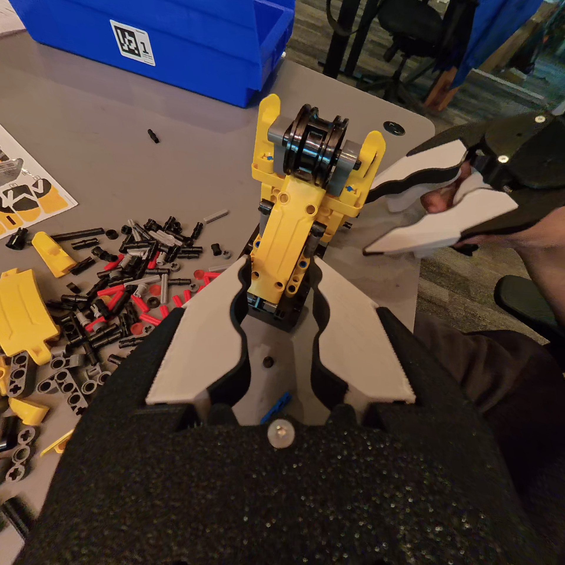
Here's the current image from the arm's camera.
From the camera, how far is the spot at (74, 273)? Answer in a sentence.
Relative to the camera, the spot at (74, 273) sits at a depth of 167 millimeters.
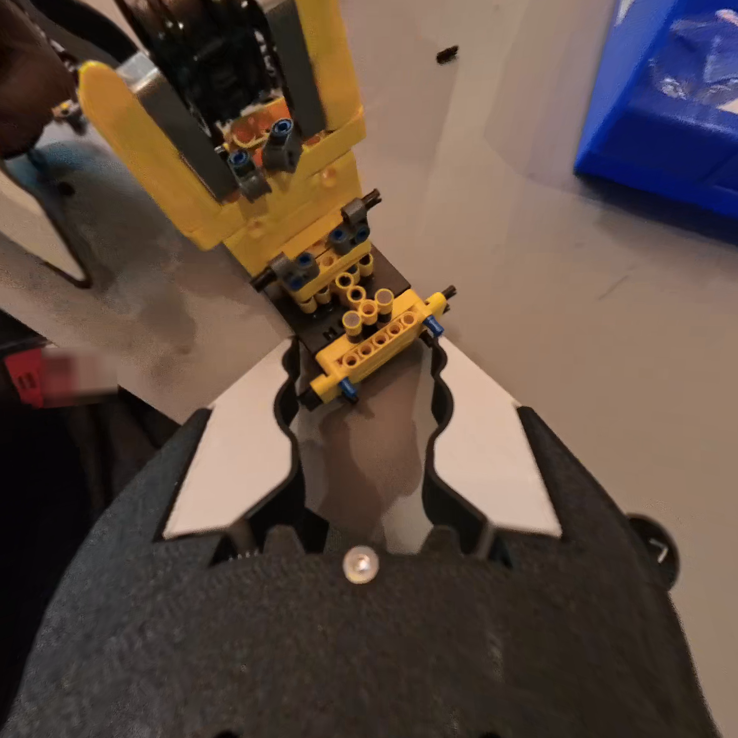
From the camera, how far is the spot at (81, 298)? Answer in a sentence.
Relative to the camera, the spot at (81, 298) sits at a depth of 173 millimeters.
